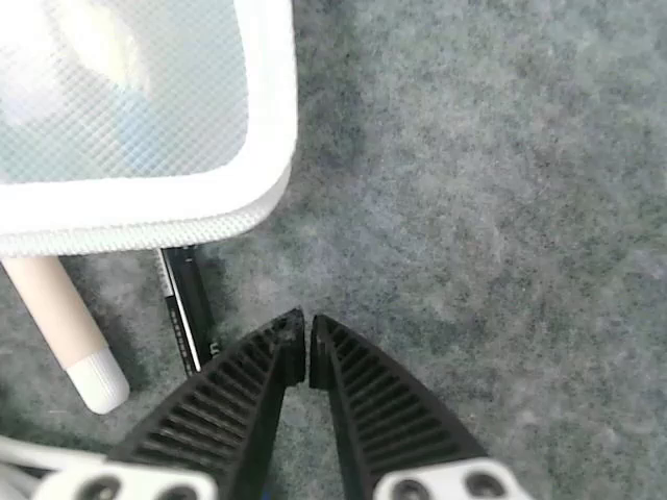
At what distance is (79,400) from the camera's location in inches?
5.22

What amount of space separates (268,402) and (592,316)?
100 millimetres

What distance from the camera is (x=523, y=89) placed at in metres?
0.148

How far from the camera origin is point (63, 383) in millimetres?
132

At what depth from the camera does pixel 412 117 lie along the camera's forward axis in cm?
14.5

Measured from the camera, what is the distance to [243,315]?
13.6cm

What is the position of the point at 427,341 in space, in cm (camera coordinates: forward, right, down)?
(13.8, 2.5, 2.7)

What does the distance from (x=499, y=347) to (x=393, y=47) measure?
0.097 m

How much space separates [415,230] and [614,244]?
0.202 feet

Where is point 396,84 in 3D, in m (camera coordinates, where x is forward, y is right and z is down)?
(0.145, 0.017, -0.051)

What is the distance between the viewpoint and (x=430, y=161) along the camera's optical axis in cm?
14.4

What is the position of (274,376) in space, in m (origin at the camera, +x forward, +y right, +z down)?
(0.106, -0.015, 0.028)

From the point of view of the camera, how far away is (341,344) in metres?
0.115

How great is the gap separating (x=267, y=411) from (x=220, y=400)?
0.035 ft

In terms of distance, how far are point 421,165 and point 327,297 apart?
0.049 meters

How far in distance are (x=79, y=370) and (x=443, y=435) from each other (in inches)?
3.78

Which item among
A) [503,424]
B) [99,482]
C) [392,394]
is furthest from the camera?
[503,424]

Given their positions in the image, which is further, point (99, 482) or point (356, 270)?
point (356, 270)

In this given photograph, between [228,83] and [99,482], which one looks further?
[228,83]

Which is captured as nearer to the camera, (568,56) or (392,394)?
(392,394)

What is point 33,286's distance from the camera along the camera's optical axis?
0.410 ft

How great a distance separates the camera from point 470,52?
148 millimetres

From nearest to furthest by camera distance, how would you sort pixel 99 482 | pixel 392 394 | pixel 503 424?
pixel 99 482 → pixel 392 394 → pixel 503 424
